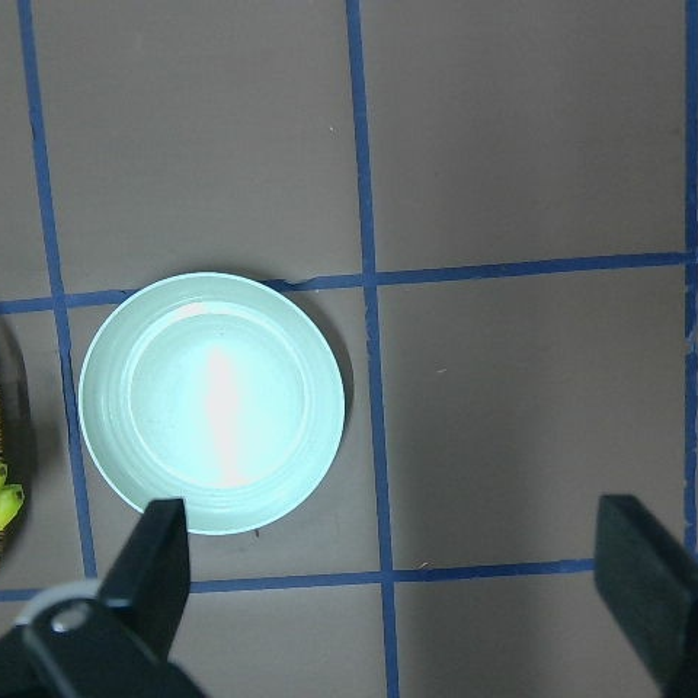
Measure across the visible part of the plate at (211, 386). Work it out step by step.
True span: about 19.7 cm
Edges: (88, 355), (336, 449)
Span in the image = sqrt((336 - 88)^2 + (449 - 355)^2) = 265 px
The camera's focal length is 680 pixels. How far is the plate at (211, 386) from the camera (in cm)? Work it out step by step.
Depth = focal length * true span / span in the image = 680 * 19.7 / 265 = 50.6 cm
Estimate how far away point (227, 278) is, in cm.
49.0
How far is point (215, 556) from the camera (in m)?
0.543
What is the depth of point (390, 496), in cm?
53.4
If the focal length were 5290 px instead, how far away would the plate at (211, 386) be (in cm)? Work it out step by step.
Depth = focal length * true span / span in the image = 5290 * 19.7 / 265 = 393.3 cm
